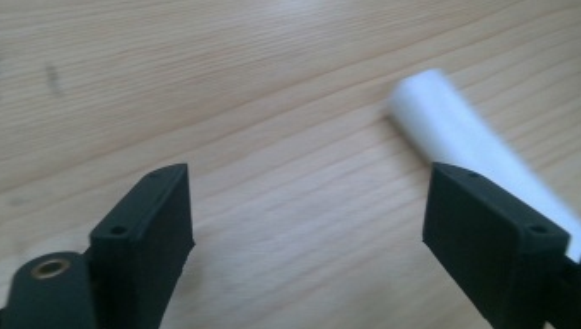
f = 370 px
Tell me the distance from the viewpoint to the point at <571, 24>. Answer in centimeters.
=> 20.3cm
Compute the depth of the bar at pixel <464, 137> in camera coordinates. Answer in centimeters.
=> 14.0cm
camera to the point at <334, 183> distance pls
Answer in centimeters.
=> 14.1cm
